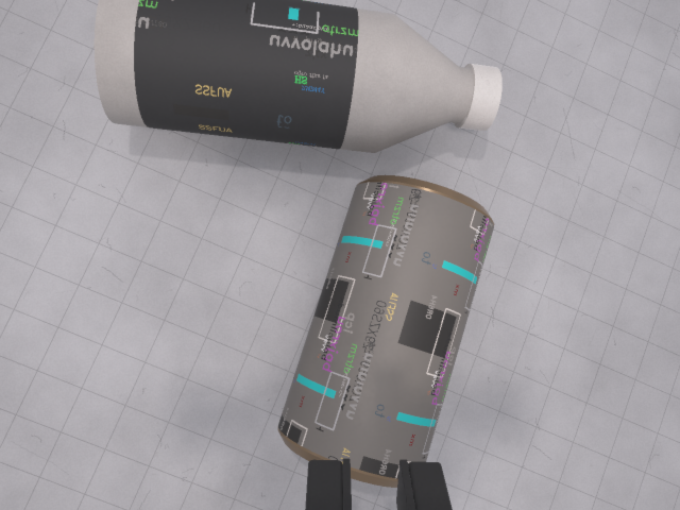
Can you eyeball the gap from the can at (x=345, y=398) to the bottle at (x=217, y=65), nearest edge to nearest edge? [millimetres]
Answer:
14 mm
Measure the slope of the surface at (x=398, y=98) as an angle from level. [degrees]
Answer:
41 degrees
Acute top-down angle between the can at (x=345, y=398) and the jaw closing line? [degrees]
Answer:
73 degrees
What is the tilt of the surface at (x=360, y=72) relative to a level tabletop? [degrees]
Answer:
15 degrees
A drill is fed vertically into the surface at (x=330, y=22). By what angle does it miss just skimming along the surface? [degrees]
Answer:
68 degrees
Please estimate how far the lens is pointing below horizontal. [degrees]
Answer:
81 degrees
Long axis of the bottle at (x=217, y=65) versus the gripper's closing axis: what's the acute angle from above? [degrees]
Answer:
3 degrees
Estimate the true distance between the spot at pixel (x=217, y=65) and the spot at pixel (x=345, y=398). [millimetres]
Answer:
142 mm
